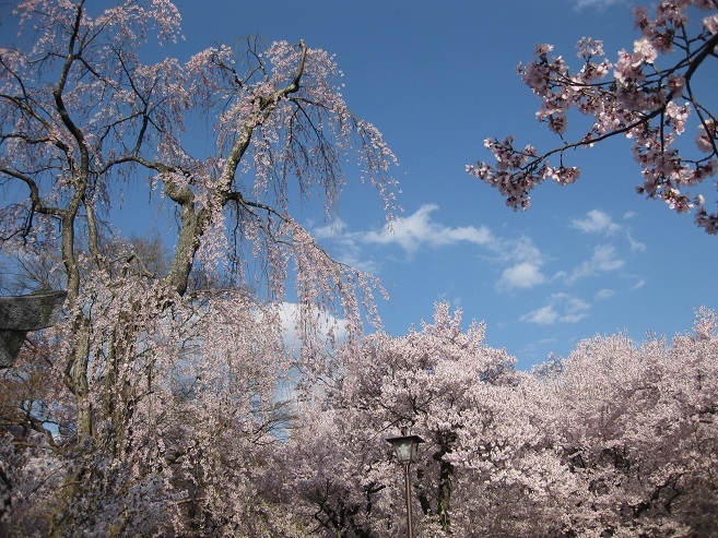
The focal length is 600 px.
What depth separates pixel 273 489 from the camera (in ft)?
59.1

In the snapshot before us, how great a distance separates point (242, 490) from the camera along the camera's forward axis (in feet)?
29.7

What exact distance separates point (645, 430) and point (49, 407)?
550 inches

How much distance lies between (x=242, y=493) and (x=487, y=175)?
683cm

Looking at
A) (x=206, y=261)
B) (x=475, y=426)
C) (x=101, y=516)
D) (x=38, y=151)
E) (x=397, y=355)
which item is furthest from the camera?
(x=397, y=355)

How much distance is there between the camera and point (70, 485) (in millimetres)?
5023

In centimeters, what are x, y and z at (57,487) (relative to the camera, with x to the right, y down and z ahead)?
(-279, 203, 552)

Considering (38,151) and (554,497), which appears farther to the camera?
(554,497)

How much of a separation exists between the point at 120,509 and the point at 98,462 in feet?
1.94

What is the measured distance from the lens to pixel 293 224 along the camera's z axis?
6.73 metres

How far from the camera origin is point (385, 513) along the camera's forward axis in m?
17.8

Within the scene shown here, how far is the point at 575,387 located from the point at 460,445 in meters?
9.00

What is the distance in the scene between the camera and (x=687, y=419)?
15.0 meters

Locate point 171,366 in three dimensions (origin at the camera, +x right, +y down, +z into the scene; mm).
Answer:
(-1816, 940, 5754)

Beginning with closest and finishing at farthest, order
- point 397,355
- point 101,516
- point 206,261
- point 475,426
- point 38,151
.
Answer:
point 101,516
point 206,261
point 38,151
point 475,426
point 397,355

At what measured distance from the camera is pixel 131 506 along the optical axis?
5.46m

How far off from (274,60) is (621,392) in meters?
14.4

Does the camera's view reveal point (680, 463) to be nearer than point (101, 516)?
No

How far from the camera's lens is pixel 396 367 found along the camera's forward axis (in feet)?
55.6

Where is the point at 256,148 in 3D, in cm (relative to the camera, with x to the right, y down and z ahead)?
(-118, -138, 682)

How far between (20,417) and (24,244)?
3.03 metres

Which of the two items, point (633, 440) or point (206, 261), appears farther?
point (633, 440)

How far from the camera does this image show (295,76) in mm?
7156
